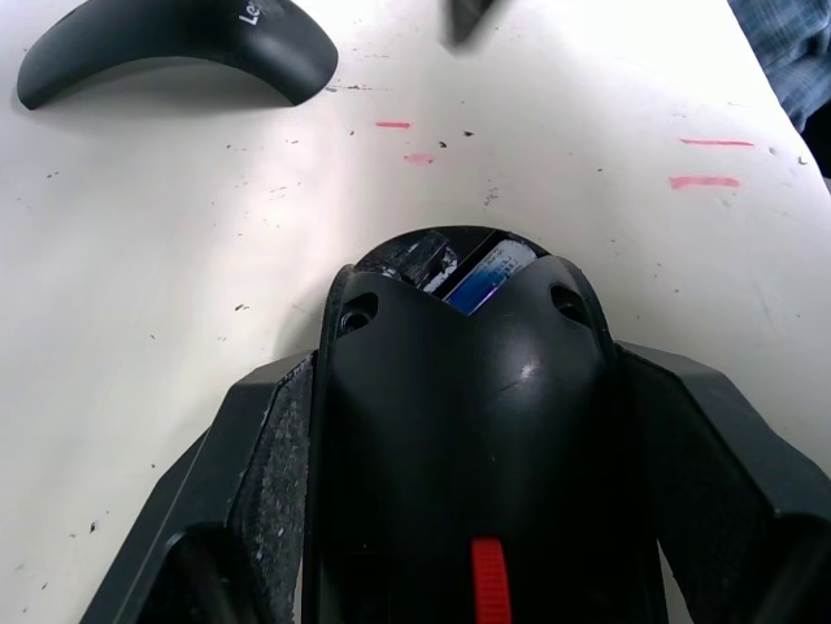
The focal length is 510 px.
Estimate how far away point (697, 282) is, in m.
0.143
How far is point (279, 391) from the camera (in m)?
0.072
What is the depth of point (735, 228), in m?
0.158
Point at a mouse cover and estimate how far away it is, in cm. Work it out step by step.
Pixel: (177, 52)
Edges: (26, 55), (336, 51)
Size in the image = sqrt((336 - 26)^2 + (55 - 51)^2) = 310 px
Physical size: about 11.3 cm
Depth = focal length * physical size / size in the image = 510 * 11.3 / 310 = 18.6 cm
